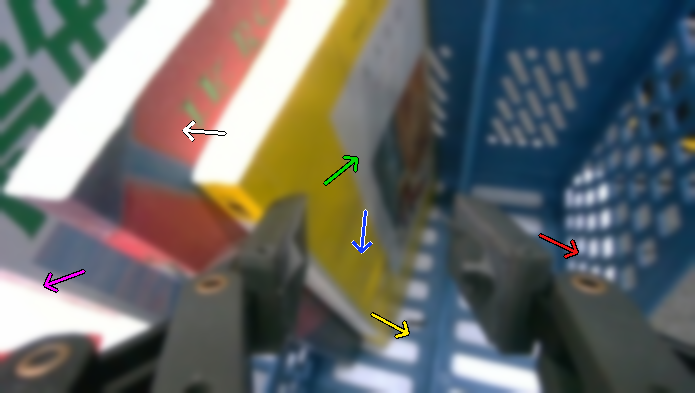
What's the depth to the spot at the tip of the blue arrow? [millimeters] Approximately 169 millimetres.
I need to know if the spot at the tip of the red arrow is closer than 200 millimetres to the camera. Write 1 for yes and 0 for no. 0
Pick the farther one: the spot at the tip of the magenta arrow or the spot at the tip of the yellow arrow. The spot at the tip of the yellow arrow.
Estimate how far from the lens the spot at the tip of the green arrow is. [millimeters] Approximately 143 millimetres.
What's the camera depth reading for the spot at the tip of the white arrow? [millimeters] Approximately 76 millimetres.
